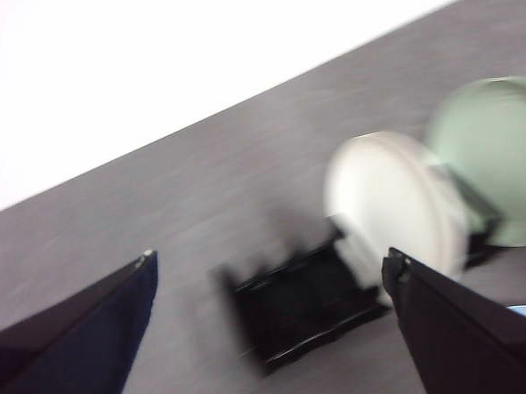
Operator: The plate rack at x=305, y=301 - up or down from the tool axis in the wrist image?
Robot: down
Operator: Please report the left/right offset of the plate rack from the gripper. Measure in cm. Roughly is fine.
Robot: right by 4
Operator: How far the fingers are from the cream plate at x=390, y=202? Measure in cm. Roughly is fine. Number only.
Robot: 38
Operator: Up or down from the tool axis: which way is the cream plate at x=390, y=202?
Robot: down
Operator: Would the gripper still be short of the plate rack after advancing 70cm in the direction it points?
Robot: No.
